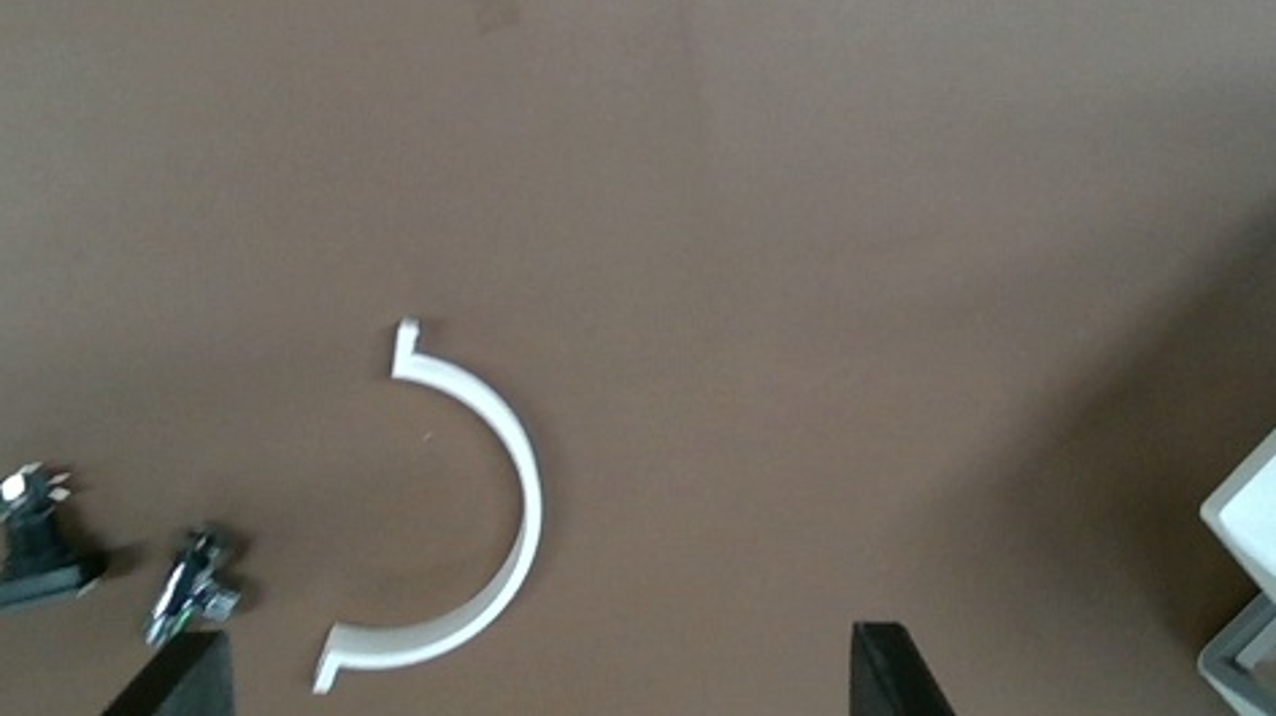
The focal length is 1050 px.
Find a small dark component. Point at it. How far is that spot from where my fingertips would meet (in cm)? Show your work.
Where the fingertips would meet: at (548, 650), depth ~ 16.4 cm
Small dark component: at (44, 568), depth ~ 50.6 cm
Forward = object depth - fingertip depth = 50.6 - 16.4 = 34.2 cm
Right of the fingertips ~ -26.7 cm
Down from the fingertips ~ 9.1 cm
Distance = sqrt(forward**2 + right**2 + down**2) = sqrt(34.2**2 + (-26.7)**2 + 9.1**2) = 44.3 cm
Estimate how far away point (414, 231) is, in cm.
53.0
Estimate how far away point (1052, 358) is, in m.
0.589
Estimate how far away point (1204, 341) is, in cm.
60.1
